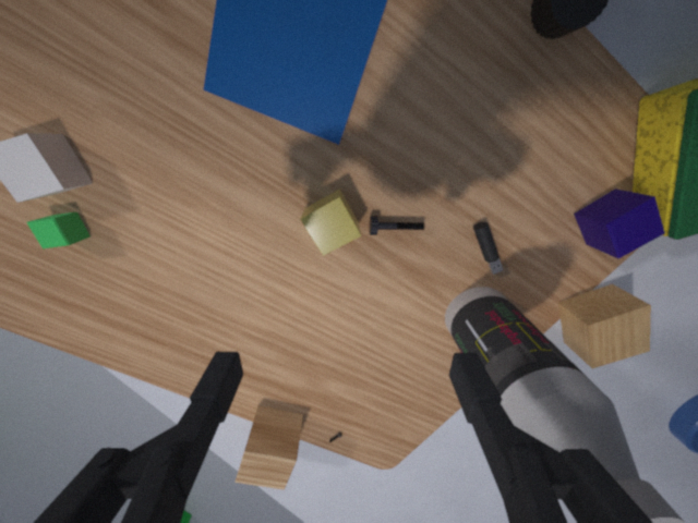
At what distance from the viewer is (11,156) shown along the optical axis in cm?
16.7

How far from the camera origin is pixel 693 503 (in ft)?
1.292

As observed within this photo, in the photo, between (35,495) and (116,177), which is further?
(35,495)

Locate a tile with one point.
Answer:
(292, 58)

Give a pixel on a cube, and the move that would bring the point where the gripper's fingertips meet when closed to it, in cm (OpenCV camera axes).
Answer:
(331,222), offset (-1.1, -6.5, 7.1)

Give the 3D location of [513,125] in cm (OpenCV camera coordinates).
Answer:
(11.0, -9.1, 18.9)

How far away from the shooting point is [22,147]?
16.5cm

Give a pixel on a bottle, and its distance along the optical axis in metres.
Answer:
(548, 390), 0.146 metres

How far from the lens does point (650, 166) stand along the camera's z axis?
19.0cm

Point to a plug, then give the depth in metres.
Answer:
[488,246], 0.213 metres

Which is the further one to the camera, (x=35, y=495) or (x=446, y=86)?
(x=35, y=495)

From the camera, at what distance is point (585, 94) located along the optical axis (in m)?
0.183

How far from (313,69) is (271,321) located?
192 mm

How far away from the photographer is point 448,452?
331 millimetres

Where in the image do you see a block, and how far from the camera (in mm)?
(59, 230), 190 mm

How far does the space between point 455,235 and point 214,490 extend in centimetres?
184.5

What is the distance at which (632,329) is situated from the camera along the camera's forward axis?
22.1cm

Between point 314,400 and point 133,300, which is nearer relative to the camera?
point 133,300

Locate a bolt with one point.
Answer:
(393, 226)

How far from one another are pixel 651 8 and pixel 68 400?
178.4cm

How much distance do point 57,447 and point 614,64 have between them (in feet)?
6.725

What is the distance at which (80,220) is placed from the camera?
20.5 centimetres

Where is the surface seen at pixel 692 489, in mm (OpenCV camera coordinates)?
(461, 307, 379)
